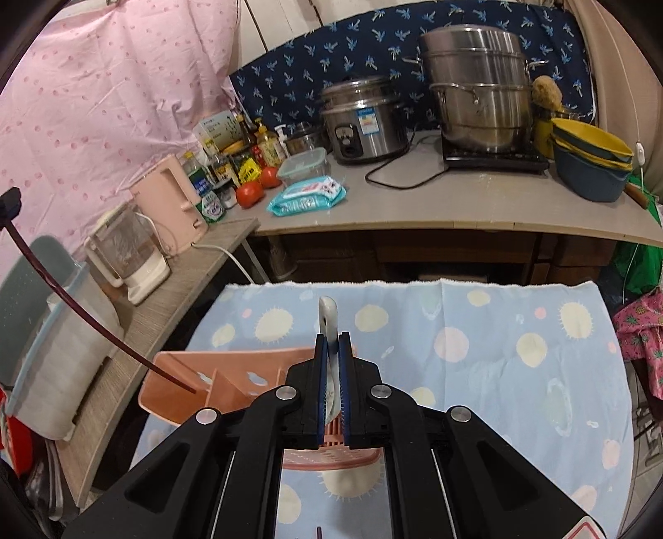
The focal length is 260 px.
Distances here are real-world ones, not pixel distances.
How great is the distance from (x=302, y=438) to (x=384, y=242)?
23.51 inches

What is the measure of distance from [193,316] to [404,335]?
398 millimetres

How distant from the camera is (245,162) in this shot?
2.788 ft

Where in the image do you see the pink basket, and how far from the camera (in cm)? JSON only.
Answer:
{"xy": [232, 375], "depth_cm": 20.1}

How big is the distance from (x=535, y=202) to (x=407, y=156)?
41.6 centimetres

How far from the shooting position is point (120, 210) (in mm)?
441

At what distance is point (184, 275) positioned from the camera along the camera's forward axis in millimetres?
512

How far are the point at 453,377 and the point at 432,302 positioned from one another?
4.47 inches

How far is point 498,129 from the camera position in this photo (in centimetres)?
42.3

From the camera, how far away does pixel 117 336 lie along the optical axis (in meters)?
0.40

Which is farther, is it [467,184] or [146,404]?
[467,184]

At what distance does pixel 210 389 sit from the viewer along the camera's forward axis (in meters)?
0.18

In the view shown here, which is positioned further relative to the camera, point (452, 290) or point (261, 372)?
point (452, 290)

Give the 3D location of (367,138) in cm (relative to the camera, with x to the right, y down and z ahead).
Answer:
(9.7, -39.3, 63.9)

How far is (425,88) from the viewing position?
27.09 inches

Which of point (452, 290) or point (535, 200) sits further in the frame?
point (535, 200)

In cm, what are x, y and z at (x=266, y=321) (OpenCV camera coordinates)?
(-10.5, 6.7, 38.9)

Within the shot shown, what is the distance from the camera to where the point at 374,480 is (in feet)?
0.64
